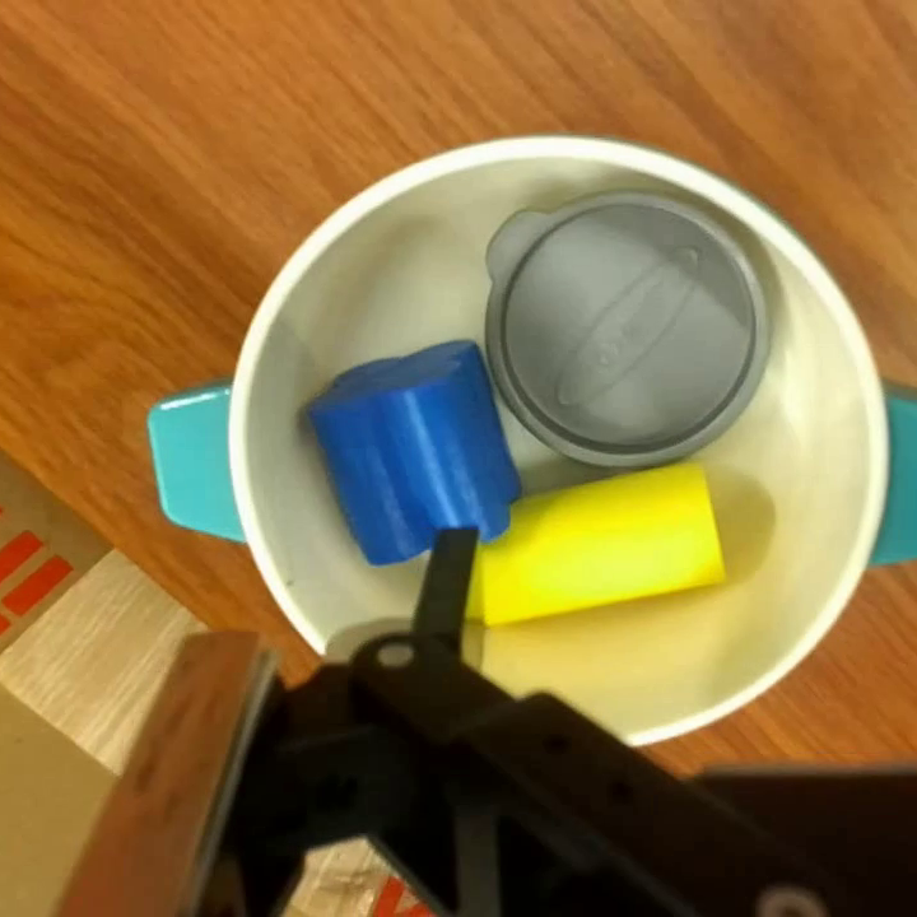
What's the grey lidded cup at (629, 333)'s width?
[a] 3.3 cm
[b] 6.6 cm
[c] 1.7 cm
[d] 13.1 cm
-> b
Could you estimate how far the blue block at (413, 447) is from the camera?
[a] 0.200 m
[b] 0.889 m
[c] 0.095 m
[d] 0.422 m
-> a
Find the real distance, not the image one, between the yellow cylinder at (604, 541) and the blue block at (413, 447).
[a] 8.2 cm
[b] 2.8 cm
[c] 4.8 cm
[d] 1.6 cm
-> c
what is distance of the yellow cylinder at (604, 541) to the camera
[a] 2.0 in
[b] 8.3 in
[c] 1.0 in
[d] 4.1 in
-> b
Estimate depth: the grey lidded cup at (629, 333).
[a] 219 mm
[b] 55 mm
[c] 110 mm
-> a
